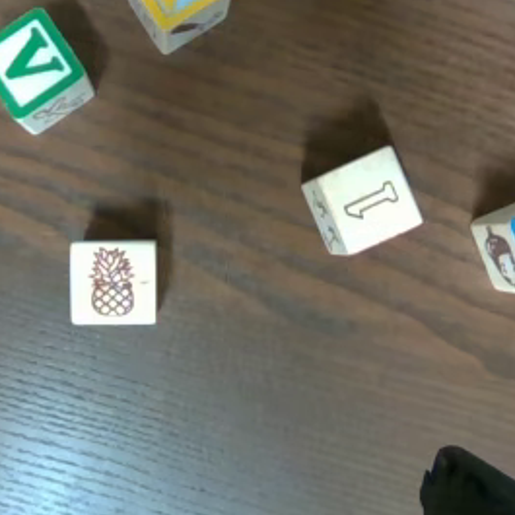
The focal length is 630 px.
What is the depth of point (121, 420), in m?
0.255
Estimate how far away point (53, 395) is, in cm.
25.5
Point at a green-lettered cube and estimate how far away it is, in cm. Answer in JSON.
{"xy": [34, 70], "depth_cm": 22.0}
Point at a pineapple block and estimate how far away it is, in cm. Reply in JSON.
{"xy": [111, 263], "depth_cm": 22.3}
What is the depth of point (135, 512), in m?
0.257
